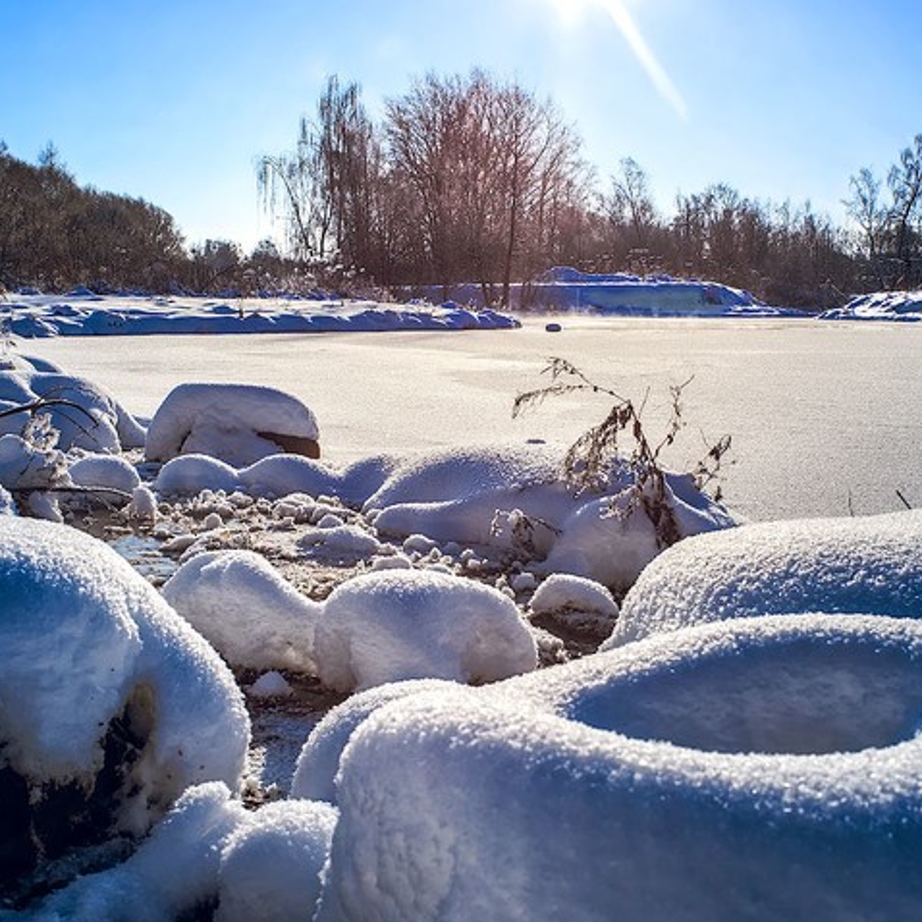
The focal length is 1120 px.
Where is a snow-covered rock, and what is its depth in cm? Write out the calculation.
Pixel: (531, 508)
Opposite edges: (377, 488), (732, 523)
Apparent size = √((732 − 377)² + (523 − 488)²) = 357 px
True size ≈ 115.0 cm
Depth = focal length × true size ÷ apparent size = 1120 × 115.0 ÷ 357 = 360.8 cm
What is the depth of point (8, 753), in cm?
175.1
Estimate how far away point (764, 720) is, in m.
1.580
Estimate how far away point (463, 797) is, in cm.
137.4
